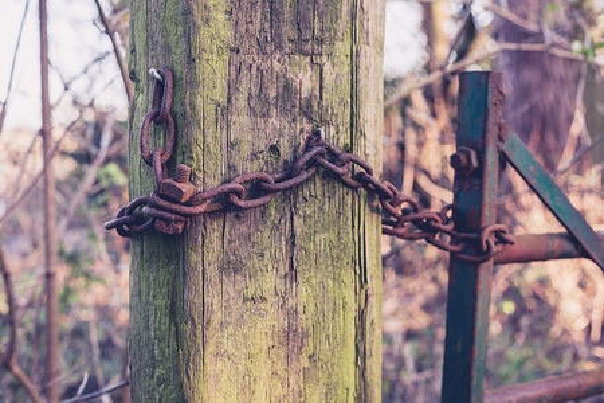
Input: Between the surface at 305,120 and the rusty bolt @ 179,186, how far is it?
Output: Straight line: 12.1 cm.
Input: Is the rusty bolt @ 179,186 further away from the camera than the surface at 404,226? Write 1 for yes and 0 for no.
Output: 0
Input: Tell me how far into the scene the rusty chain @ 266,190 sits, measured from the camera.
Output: I'd estimate 56.1 cm.
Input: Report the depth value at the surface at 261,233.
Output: 57.4 cm from the camera.
